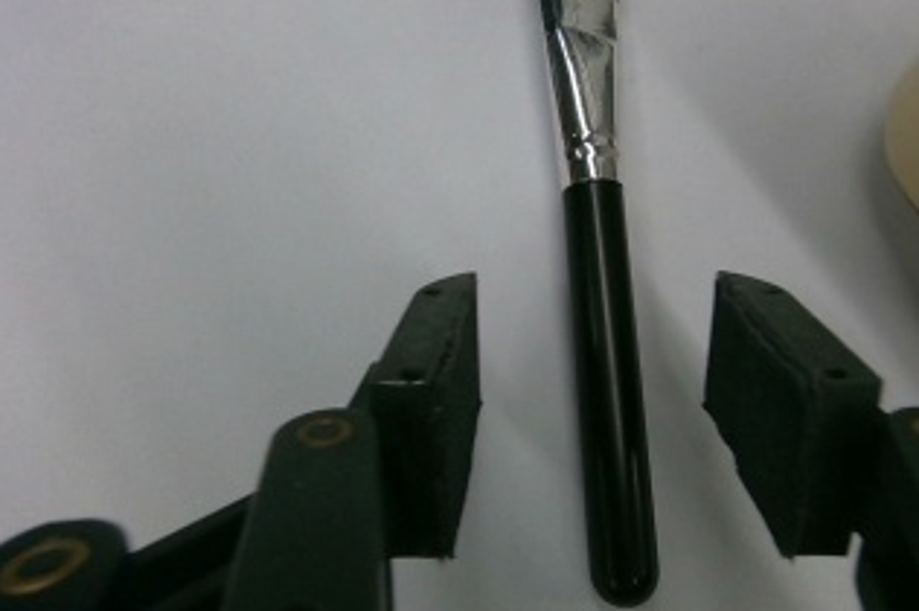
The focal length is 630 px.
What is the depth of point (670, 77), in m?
0.138
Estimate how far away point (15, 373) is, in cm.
11.6
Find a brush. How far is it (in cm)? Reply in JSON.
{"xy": [623, 440], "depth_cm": 11.0}
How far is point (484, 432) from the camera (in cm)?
11.7
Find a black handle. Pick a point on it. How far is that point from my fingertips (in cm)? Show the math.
Where the fingertips would meet: at (592, 321), depth: about 11.2 cm
Black handle: at (617, 510), depth: about 10.7 cm
Ahead = object depth - fingertip depth = 10.7 - 11.2 = -0.5 cm
Right of the fingertips: about 0.4 cm
Down from the fingertips: about 3.2 cm
Total distance = sqrt(ahead^2 + right^2 + down^2) = sqrt((-0.5)^2 + 0.4^2 + 3.2^2) = 3.3 cm
